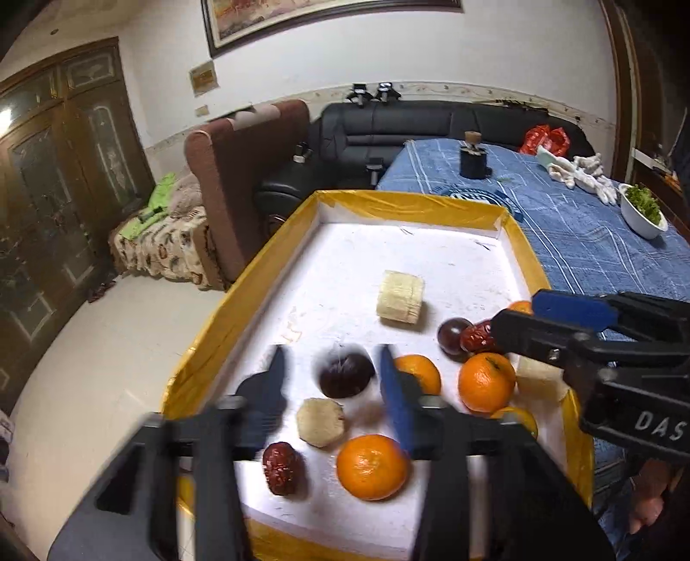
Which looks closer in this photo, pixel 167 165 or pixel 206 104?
pixel 206 104

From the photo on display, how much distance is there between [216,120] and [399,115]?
984 mm

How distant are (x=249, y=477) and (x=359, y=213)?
279 mm

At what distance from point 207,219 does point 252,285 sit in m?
1.232

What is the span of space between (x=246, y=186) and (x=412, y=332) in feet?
4.094

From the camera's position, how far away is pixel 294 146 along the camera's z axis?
150.2 cm

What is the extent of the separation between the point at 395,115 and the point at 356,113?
237 millimetres

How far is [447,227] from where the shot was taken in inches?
11.11

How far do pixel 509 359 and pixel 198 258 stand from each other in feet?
5.066

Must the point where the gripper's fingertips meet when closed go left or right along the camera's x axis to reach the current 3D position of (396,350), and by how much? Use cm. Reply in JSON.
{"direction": "right", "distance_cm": 4.5}

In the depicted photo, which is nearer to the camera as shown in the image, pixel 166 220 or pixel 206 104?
pixel 166 220

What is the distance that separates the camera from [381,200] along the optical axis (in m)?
0.291

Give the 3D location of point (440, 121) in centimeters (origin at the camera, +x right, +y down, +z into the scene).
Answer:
(61.1, -90.9, 120.5)

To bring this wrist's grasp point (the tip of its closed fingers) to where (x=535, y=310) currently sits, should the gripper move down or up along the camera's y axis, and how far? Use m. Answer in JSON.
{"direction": "up", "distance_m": 0.019}

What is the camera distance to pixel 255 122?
1.131m

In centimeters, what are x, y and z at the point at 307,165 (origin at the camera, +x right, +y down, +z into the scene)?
(-13.7, -65.3, 137.9)

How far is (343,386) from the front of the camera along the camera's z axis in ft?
0.400

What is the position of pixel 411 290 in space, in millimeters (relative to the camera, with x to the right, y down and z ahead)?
(54, 5, 175)

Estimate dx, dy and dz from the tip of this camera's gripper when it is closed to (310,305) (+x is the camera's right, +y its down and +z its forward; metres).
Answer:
(-0.018, -0.017, 0.088)

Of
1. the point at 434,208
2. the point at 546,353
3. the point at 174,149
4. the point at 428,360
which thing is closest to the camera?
the point at 546,353

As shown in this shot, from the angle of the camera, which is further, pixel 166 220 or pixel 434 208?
pixel 166 220

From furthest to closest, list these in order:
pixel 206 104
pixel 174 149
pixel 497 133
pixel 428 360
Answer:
pixel 174 149, pixel 206 104, pixel 497 133, pixel 428 360

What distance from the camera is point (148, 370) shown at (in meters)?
1.118

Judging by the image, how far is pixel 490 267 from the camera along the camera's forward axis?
0.751 feet

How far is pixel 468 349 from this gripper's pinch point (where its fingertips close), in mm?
80

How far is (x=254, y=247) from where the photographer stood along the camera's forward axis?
4.592ft

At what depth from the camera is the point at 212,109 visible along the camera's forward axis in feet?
5.901
